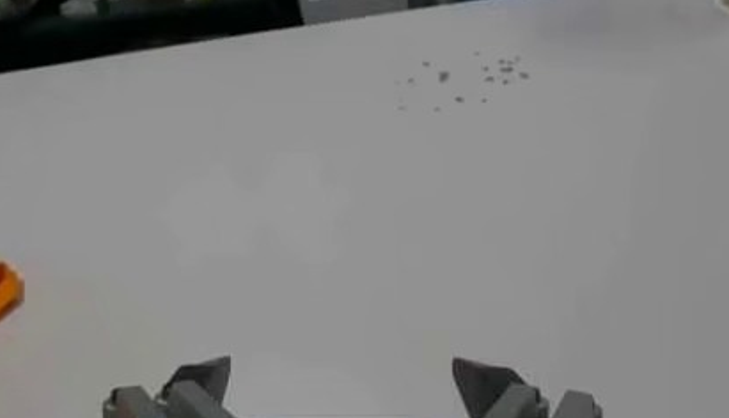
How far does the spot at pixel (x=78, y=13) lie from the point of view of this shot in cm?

177.0 centimeters

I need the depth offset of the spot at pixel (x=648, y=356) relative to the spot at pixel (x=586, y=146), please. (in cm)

-13.3 centimeters

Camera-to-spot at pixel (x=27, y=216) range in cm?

46.8 centimeters

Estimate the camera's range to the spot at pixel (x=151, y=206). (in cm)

45.5 centimeters

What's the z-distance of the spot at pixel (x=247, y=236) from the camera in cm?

41.4 centimeters

